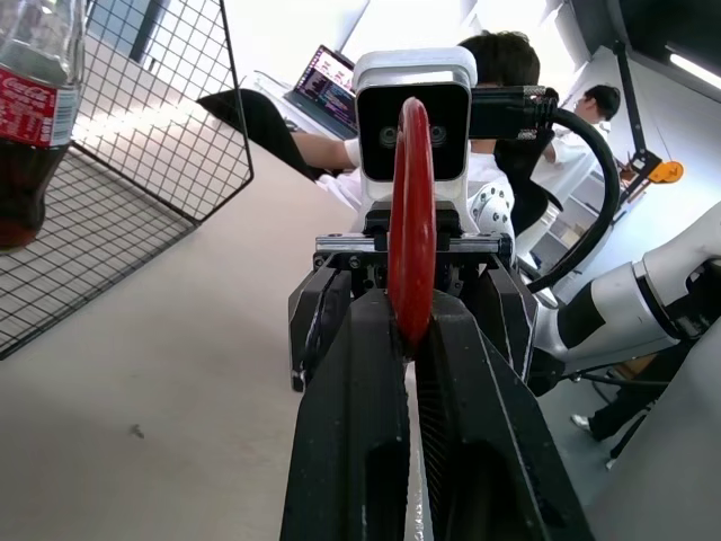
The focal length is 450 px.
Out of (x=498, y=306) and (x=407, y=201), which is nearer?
(x=407, y=201)

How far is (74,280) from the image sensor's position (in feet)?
0.92

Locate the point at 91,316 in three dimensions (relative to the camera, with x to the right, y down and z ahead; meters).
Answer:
(-0.160, 0.026, 0.265)

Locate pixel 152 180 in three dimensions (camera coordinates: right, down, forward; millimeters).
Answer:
(-207, -91, 446)

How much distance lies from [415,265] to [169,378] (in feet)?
0.76

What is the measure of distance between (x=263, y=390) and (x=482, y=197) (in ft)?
0.62

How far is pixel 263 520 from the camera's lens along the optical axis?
221mm

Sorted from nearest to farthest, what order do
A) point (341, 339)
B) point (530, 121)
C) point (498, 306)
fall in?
point (341, 339) → point (498, 306) → point (530, 121)

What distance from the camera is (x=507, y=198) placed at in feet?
0.97

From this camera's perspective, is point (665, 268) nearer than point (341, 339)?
No

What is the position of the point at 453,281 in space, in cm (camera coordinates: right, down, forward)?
(3.3, 0.3, 16.2)

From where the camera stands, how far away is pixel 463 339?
0.07 metres

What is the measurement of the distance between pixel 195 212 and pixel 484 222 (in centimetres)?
29.2

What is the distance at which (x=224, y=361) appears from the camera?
0.30m

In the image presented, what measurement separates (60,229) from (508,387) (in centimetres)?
34.3

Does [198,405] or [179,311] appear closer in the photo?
[198,405]

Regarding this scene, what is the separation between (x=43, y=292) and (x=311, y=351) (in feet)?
0.71

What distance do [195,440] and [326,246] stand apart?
0.14 metres

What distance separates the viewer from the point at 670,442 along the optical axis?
245 mm

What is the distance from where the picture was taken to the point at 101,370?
0.24m

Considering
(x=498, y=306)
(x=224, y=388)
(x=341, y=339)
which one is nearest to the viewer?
(x=341, y=339)

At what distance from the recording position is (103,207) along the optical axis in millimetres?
365

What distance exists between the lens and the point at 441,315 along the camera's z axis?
0.258 ft
